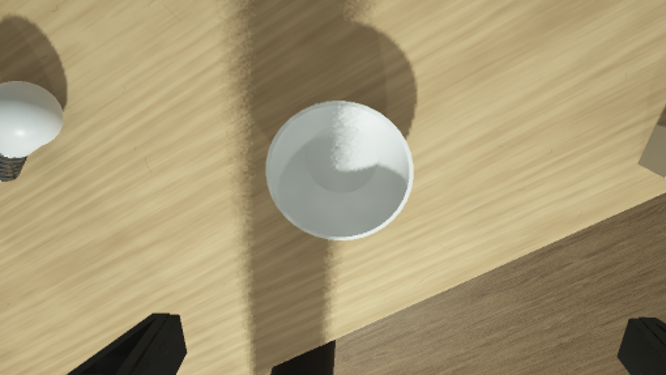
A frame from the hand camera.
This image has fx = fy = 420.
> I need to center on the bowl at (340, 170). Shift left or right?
Easy: left.
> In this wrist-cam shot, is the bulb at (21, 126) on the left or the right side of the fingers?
Left, judging by the image.
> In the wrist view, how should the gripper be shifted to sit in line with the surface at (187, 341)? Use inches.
I'd say 7.2 inches left and 9.3 inches down.
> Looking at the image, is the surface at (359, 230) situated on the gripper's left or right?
Should be left.
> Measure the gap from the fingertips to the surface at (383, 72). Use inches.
The surface at (383, 72) is 10.2 inches away.
